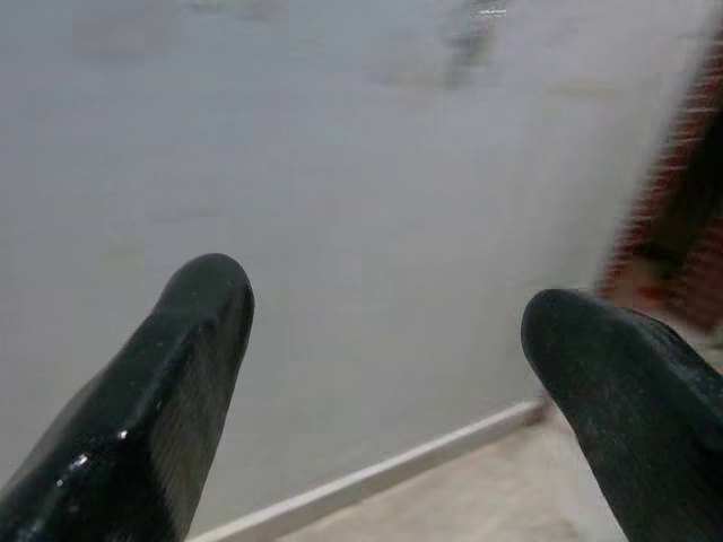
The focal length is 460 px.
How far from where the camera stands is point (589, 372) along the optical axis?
8.3 cm

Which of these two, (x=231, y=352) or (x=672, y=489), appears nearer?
(x=672, y=489)

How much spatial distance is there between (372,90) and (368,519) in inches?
30.10

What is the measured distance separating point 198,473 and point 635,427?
6.9 cm

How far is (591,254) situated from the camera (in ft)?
2.825

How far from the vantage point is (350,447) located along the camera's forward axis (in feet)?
2.751

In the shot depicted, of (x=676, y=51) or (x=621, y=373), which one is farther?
(x=676, y=51)

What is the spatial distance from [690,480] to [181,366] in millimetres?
71

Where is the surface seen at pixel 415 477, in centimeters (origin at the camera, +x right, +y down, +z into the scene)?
(10.7, 43.2, 95.2)

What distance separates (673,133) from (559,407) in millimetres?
908

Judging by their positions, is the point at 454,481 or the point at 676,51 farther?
the point at 454,481

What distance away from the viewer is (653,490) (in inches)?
2.67

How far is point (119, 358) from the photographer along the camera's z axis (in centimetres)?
6.6

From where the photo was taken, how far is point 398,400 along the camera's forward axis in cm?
82.2

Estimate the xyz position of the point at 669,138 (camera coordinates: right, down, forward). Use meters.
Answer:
(0.535, -0.229, 0.801)

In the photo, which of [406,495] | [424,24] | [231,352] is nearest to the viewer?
[231,352]

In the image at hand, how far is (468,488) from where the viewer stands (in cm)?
95.1

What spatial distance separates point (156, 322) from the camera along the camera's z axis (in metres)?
0.073

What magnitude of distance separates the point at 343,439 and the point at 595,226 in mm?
589

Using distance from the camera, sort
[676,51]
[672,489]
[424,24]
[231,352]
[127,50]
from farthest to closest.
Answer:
[676,51]
[424,24]
[127,50]
[231,352]
[672,489]

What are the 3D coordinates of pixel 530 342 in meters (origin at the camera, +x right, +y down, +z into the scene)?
(0.038, 0.017, 0.104)

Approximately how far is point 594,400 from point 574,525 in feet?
3.450

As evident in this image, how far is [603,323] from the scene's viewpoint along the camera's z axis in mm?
81
